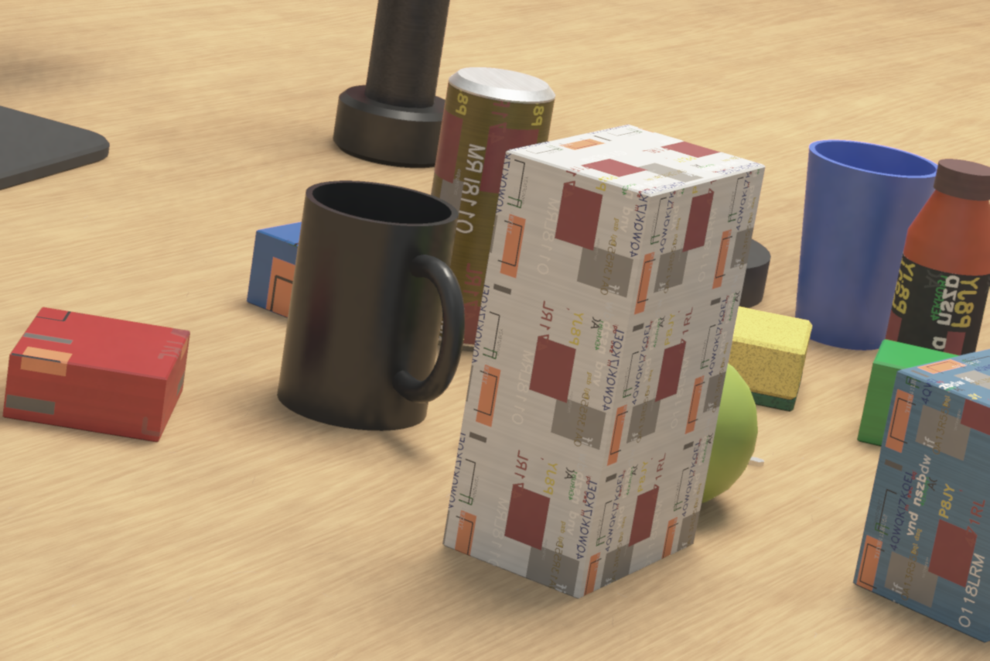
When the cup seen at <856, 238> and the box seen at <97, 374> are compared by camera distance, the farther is the cup.
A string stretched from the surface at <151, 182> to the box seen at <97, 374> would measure 0.42 metres.
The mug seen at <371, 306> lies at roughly 1.25 metres from the camera.
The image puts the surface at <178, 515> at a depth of 1.13 metres.
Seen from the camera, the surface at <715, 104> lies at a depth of 2.05 metres.
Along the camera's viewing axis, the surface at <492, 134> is 1.36 metres out.
